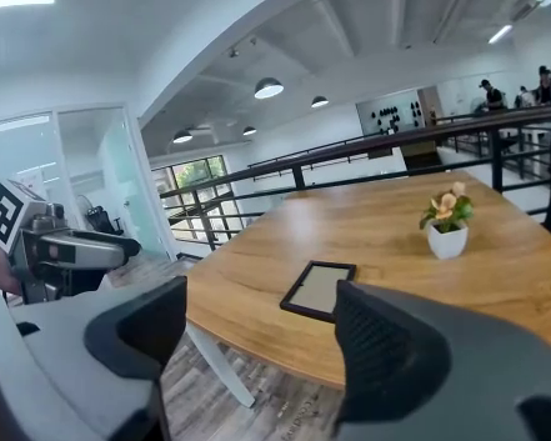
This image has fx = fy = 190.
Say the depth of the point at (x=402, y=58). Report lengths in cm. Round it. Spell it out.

three hundred forty-seven centimetres

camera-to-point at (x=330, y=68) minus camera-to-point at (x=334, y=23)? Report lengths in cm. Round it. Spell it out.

one hundred eighty-three centimetres

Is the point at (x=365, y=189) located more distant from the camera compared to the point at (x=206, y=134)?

no

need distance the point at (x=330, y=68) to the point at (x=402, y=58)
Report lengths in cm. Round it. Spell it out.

two hundred eight centimetres

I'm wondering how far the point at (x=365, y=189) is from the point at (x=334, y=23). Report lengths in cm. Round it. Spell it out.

four hundred thirteen centimetres

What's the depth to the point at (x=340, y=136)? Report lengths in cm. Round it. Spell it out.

five hundred thirty centimetres

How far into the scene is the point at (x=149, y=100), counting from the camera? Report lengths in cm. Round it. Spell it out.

one hundred seventy-two centimetres

